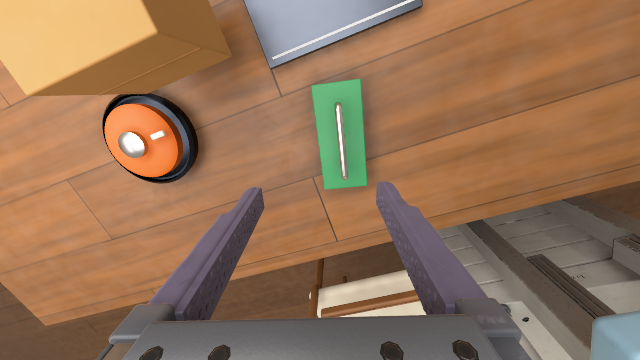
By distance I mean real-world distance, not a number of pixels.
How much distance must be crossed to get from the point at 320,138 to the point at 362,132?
0.063 meters

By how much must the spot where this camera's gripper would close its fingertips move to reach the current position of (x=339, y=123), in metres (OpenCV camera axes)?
(0.026, -0.085, 0.138)

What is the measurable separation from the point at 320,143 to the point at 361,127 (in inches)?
2.56

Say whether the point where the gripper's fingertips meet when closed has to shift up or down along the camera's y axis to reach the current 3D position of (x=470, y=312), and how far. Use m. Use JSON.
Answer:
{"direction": "down", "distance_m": 0.027}

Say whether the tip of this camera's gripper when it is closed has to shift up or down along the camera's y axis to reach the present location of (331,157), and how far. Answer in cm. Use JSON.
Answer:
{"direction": "up", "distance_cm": 4.6}

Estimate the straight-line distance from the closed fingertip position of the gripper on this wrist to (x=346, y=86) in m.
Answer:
0.213

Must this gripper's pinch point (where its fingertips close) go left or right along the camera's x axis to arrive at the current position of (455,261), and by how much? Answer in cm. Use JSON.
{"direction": "right", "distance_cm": 5.1}

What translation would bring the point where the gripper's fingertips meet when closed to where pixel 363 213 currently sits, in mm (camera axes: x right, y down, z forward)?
(80, 50, 258)

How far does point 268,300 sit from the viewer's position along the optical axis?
1.533m

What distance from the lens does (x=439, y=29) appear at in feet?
1.042

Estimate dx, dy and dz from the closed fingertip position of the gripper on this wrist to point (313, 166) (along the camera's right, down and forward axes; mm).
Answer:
(-11, -34, 232)

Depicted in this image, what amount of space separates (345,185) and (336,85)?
0.151m

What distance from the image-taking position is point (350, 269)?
4.588 feet

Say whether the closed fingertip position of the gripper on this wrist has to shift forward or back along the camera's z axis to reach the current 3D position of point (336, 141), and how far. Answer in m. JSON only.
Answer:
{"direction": "forward", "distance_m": 0.184}

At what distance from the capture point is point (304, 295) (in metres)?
1.497

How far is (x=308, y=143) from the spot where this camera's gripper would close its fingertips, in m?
0.230

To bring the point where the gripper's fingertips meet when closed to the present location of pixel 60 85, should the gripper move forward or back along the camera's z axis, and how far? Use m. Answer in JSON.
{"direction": "forward", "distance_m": 0.023}

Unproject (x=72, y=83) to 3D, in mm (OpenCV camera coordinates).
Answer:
(-207, -81, 195)

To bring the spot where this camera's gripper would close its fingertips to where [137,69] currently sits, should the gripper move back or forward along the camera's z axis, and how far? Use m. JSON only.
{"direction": "forward", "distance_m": 0.049}

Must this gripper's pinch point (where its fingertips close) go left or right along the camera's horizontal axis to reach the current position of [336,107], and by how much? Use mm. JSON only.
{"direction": "right", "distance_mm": 22}
